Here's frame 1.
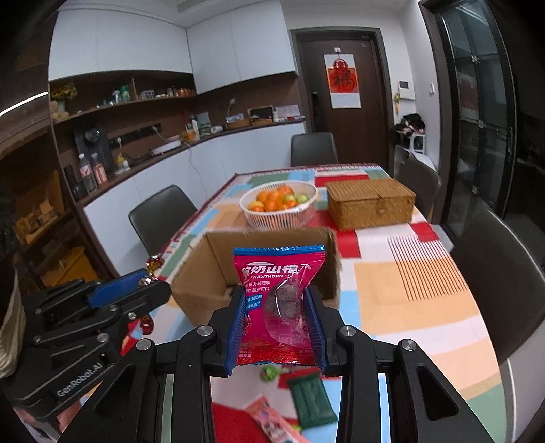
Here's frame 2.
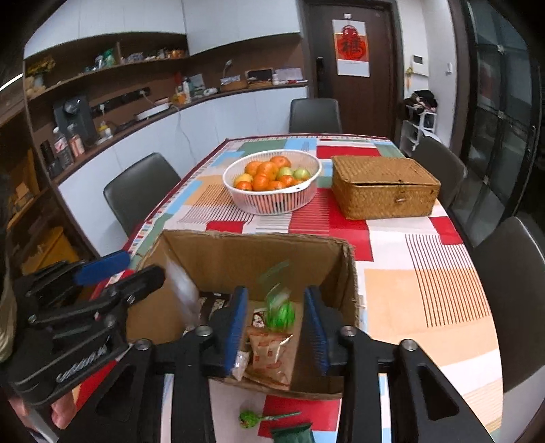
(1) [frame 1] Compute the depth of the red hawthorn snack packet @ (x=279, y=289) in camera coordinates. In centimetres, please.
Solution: 11 cm.
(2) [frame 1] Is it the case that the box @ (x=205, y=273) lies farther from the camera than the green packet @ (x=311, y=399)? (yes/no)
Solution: Yes.
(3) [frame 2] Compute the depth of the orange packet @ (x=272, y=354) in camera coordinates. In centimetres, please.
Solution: 23 cm.
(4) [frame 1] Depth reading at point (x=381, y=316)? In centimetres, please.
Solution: 33 cm.
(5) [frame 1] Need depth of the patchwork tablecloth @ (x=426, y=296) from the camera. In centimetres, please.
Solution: 33 cm.
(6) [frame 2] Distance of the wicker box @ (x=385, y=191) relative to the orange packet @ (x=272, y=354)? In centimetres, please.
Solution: 37 cm.
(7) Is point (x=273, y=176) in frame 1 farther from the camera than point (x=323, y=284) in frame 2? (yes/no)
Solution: Yes.
